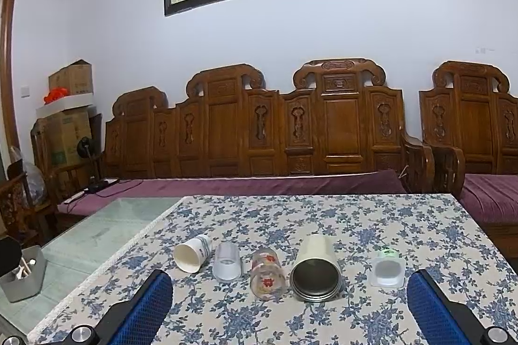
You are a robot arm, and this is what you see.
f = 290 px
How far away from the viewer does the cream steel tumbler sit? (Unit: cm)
51.4 centimetres.
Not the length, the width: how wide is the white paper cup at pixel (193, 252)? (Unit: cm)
6.4 centimetres.
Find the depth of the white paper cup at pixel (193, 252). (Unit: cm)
59.2 centimetres.
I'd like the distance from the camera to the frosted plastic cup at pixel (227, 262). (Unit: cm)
58.5 centimetres.
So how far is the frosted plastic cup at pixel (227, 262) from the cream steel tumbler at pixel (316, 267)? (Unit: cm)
19.3 centimetres.
